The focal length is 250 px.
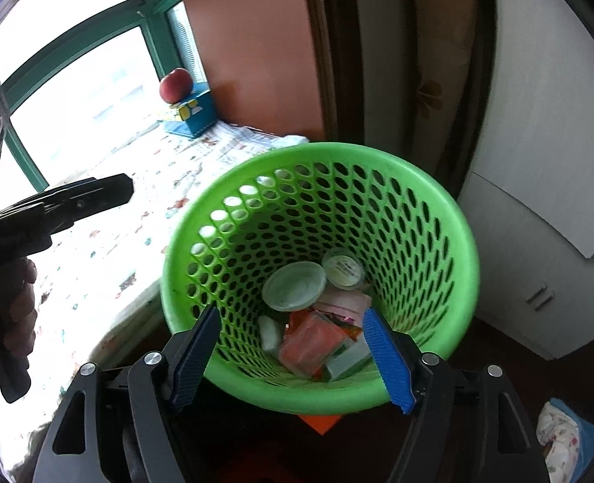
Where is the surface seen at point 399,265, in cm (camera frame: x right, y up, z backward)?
(13.5, -3.2, -30.3)

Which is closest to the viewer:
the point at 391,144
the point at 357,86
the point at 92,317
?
the point at 92,317

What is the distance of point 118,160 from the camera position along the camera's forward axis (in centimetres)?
55.0

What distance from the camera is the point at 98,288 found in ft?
0.868

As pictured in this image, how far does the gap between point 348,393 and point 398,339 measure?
0.059 meters

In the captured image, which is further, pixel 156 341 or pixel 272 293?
pixel 272 293

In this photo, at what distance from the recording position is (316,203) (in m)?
0.323

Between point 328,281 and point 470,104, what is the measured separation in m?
0.523

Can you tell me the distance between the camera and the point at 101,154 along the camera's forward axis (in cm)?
58.7

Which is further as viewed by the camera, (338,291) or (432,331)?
(338,291)

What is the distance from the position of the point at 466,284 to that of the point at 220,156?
398 mm

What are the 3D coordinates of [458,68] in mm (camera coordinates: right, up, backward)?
(337, 361, -328)

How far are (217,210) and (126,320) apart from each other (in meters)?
0.167

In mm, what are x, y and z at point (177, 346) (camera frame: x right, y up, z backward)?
(-45, -40, -79)

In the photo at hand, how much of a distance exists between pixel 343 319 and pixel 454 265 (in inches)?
7.17

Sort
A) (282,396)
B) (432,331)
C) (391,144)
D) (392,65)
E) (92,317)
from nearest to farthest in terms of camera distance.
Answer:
1. (282,396)
2. (432,331)
3. (92,317)
4. (392,65)
5. (391,144)

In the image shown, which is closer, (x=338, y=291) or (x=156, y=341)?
(x=156, y=341)

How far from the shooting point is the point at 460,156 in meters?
0.518

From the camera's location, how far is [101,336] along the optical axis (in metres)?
0.201

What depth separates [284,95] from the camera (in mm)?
323

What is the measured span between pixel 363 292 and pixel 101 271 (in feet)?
1.334

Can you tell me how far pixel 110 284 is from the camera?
0.859 ft

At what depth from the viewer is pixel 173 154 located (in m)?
0.458
